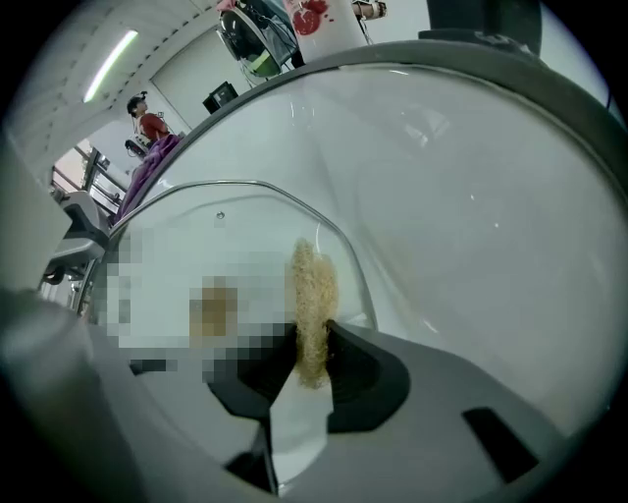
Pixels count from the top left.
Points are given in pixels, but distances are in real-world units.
The vector from pixel <199, 150> to pixel <202, 137> has a length of 2 cm.
Pixel <247, 195> has a depth from the camera of 20 cm.
Pixel <198, 134> has a depth from the camera of 16 cm.
Straight-line distance, pixel <276, 139> to pixel <198, 134>: 14 cm.
Going straight from pixel <215, 167> to pixel <247, 195> covers 7 cm.
The range from the camera to pixel <199, 150> is 17 cm.
